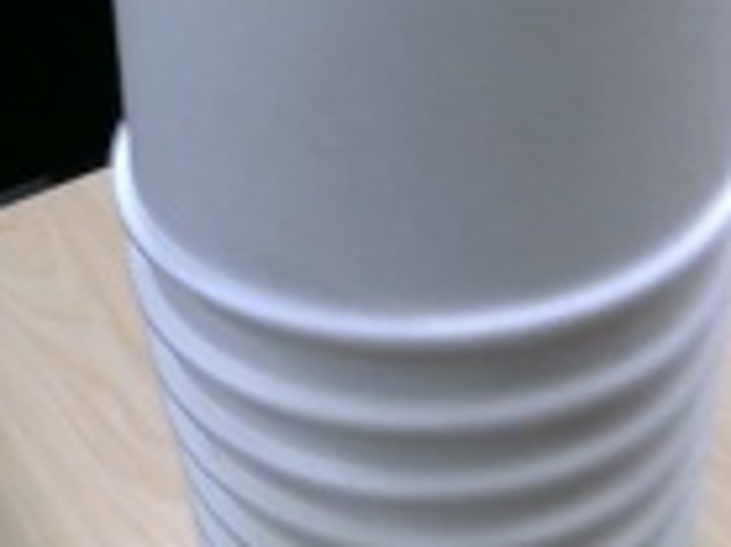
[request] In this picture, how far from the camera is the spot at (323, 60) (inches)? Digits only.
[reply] 4.6
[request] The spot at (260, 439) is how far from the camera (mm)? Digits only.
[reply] 153
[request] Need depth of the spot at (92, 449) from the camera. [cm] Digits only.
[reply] 44.0
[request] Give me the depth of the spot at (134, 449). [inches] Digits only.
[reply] 17.3
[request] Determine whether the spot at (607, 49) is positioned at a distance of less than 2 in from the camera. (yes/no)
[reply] No.
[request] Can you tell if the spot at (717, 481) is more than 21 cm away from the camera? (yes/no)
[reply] Yes.
